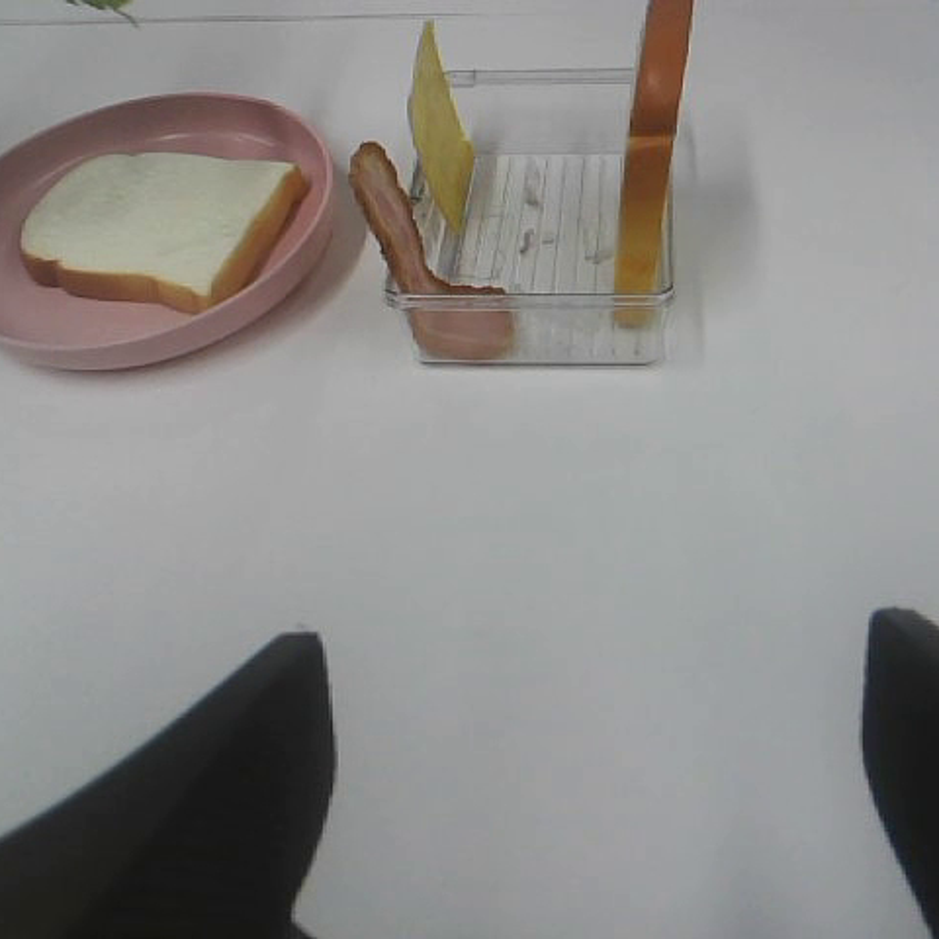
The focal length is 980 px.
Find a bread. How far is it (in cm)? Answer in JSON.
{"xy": [173, 229], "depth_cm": 50.3}
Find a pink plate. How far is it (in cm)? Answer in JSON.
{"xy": [42, 323], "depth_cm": 49.2}
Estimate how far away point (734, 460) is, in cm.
43.0
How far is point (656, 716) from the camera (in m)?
0.356
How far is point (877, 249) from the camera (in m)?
0.515
